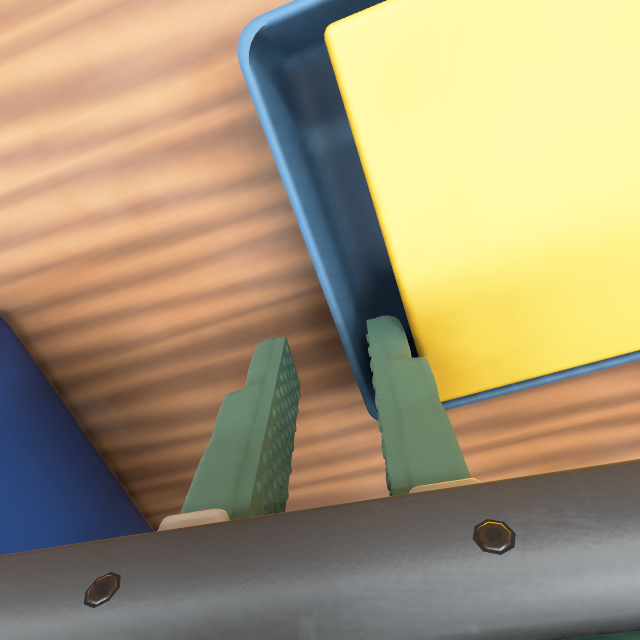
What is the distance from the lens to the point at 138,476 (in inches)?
8.32

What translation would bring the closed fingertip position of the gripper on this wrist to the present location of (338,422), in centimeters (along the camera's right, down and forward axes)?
(0.4, 3.3, 4.3)

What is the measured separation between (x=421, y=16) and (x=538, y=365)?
9.5cm

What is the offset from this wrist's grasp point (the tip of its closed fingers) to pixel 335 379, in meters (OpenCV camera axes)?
(0.002, 0.013, 0.034)

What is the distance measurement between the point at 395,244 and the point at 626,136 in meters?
0.058

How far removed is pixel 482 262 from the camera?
120mm

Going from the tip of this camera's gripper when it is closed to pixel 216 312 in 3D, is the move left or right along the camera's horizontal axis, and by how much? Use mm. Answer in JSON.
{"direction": "left", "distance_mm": 44}

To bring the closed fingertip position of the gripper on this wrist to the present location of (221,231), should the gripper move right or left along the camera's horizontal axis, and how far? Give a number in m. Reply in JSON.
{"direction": "left", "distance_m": 0.039}

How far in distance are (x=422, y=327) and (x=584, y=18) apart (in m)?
0.078

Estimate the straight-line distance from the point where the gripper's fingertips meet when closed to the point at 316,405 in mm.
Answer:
47

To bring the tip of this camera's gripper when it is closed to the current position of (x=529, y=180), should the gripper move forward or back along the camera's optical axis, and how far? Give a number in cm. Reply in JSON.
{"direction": "back", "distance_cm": 4.1}

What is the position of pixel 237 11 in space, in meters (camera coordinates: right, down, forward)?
(-0.024, -0.090, 0.134)

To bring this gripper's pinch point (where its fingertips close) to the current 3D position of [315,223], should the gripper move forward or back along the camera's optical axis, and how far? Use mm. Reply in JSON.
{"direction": "back", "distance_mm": 22}

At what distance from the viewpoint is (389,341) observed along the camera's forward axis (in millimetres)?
129

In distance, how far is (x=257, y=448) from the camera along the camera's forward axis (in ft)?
0.330

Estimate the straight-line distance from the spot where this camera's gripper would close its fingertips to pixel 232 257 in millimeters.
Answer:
51

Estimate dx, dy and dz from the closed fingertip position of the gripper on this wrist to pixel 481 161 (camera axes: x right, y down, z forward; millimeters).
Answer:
(35, -49, -42)

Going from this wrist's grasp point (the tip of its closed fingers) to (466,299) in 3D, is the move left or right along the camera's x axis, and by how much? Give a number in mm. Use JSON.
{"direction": "right", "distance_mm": 36}

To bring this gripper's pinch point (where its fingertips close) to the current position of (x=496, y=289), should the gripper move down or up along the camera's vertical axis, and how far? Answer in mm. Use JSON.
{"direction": "up", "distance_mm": 19}

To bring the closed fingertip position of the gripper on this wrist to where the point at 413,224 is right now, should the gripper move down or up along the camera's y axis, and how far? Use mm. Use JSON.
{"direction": "up", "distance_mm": 35}
